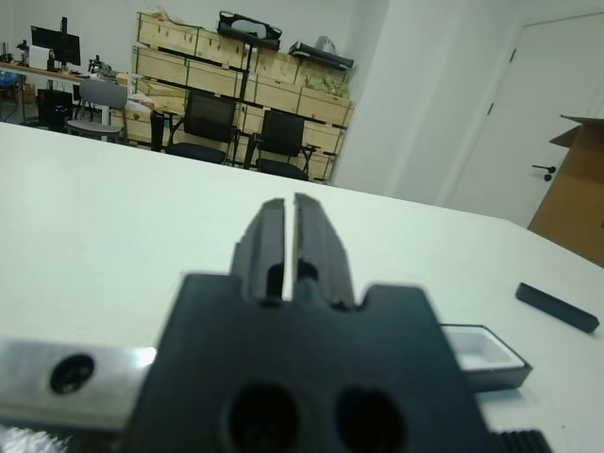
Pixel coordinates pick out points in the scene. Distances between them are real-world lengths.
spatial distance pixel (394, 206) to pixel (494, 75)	249.1cm
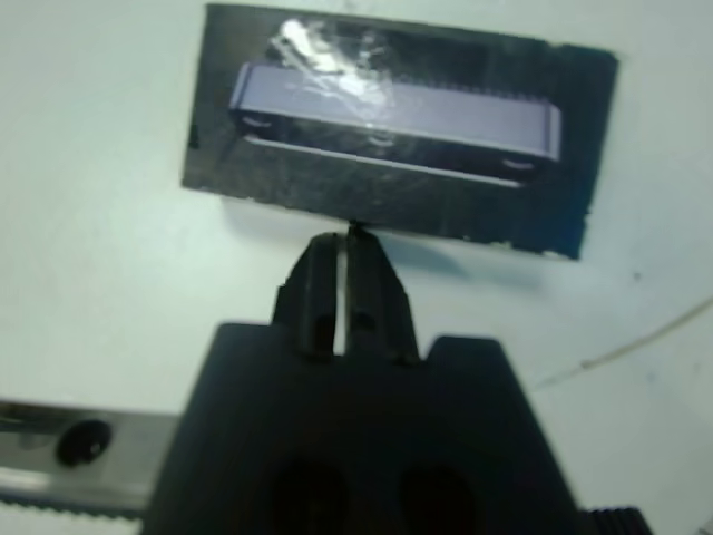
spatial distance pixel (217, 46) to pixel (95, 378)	14.3cm
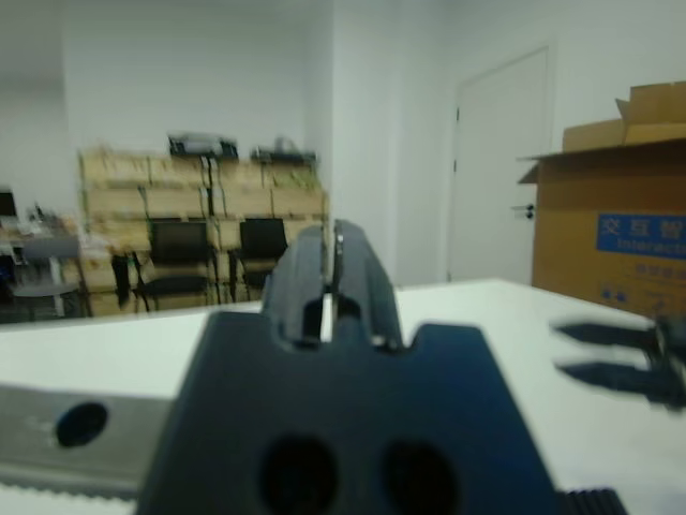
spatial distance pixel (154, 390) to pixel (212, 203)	237.1cm
